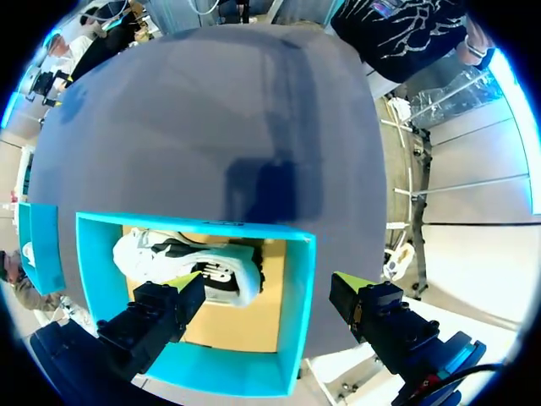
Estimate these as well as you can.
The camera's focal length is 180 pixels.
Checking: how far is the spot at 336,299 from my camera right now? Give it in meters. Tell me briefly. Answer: It's 0.098 m away.
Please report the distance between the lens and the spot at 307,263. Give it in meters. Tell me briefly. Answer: 0.193 m, roughly.
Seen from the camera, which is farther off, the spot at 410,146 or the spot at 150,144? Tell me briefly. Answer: I'd go with the spot at 410,146.
